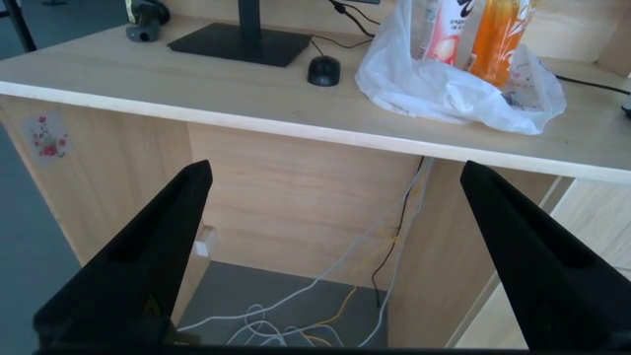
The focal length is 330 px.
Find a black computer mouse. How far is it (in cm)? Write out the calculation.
Position in the image: (322, 77)
Endpoints: (308, 71), (339, 71)
Size in the image = 339 - 308 = 31 px
Real size ≈ 5.0 cm
Depth = focal length * real size / size in the image = 330 * 5.0 / 31 = 53.2 cm
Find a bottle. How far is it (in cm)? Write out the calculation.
Position in the image: (507, 16)
Endpoints: (479, 29), (518, 44)
Size in the image = sqrt((518 - 479)^2 + (44 - 29)^2) = 42 px
Real size ≈ 6.0 cm
Depth = focal length * real size / size in the image = 330 * 6.0 / 42 = 47.1 cm
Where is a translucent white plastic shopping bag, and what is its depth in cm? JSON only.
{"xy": [419, 88], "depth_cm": 42.7}
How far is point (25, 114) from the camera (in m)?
0.513
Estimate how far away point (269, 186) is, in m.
1.101
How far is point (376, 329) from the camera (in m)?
1.210
